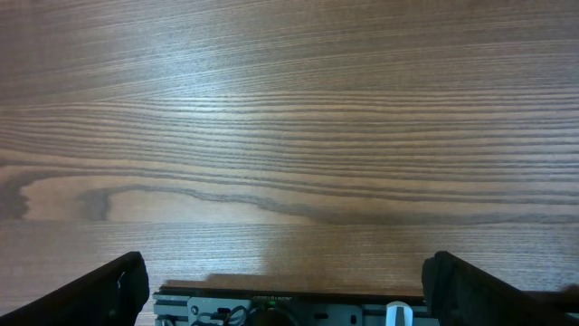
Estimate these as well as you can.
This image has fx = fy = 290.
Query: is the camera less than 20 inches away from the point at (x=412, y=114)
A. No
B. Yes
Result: B
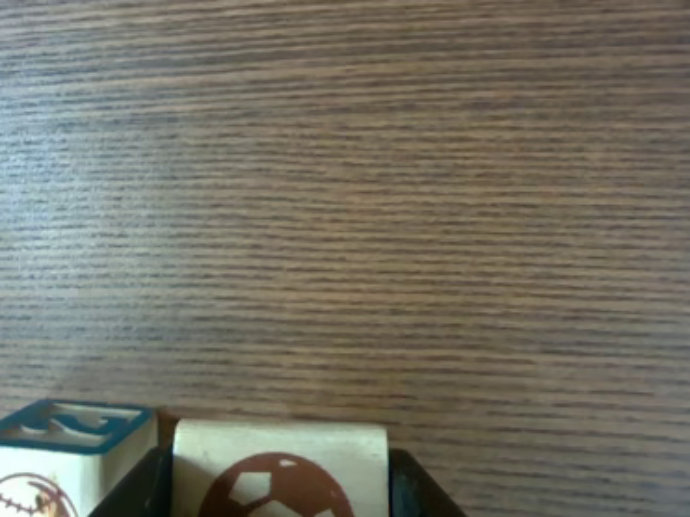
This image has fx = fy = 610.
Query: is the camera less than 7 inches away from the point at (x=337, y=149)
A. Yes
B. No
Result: A
